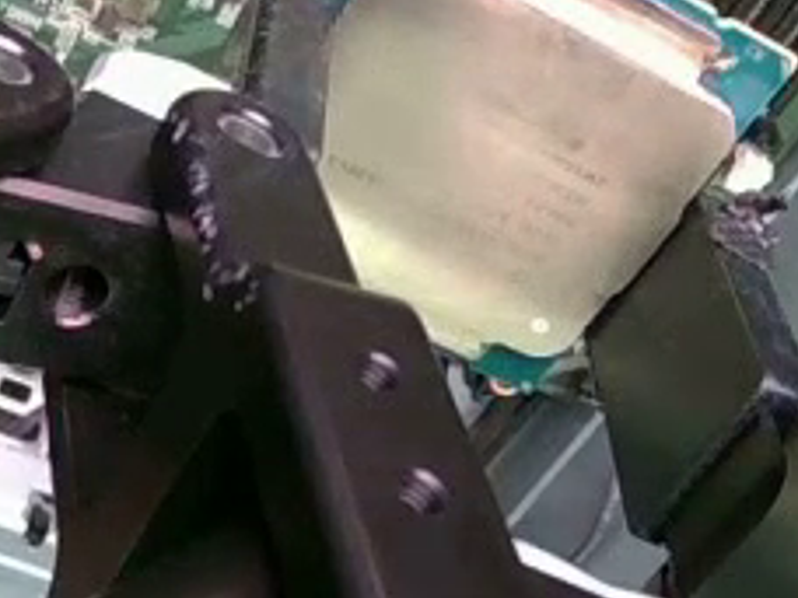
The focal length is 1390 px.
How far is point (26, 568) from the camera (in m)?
0.27
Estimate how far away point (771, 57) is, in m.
0.14
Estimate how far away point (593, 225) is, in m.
0.15
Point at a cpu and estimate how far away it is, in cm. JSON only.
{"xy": [530, 145], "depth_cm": 14.3}
